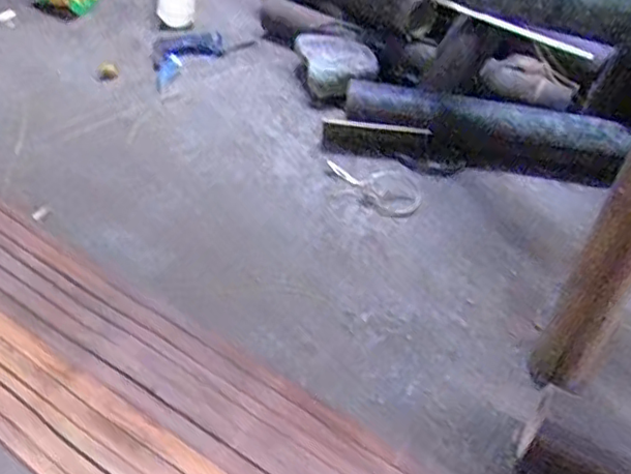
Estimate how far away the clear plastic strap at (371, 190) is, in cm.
87.9
